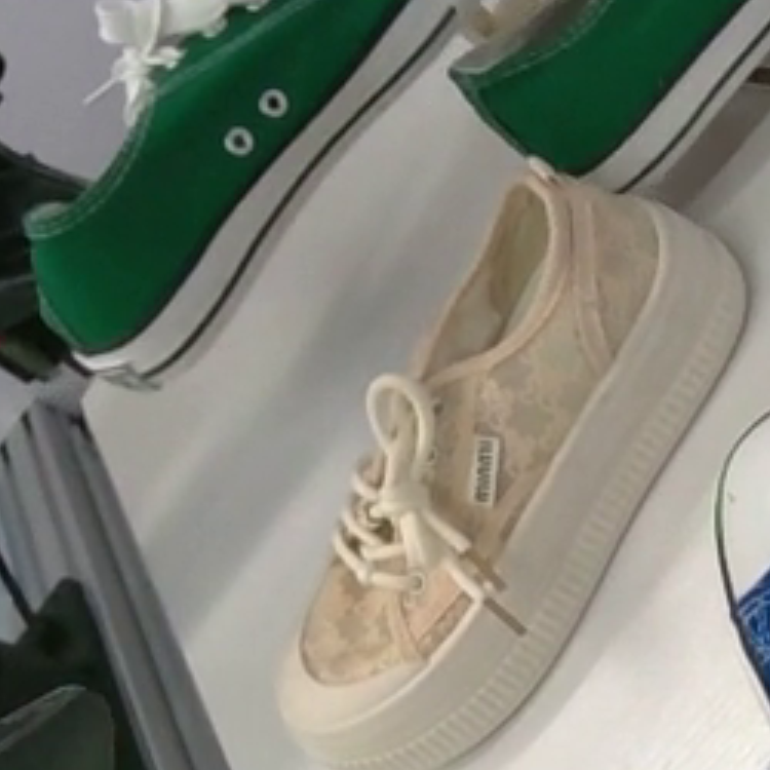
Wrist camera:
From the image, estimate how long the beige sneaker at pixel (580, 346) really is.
23.9 centimetres
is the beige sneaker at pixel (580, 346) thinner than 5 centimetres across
no
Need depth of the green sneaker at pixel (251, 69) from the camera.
38.8 centimetres
